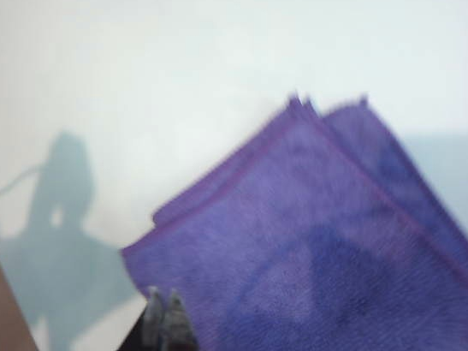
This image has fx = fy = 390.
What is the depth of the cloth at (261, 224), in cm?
21.8
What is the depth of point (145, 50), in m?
0.306
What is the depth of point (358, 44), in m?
0.230
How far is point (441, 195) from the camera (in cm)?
20.0
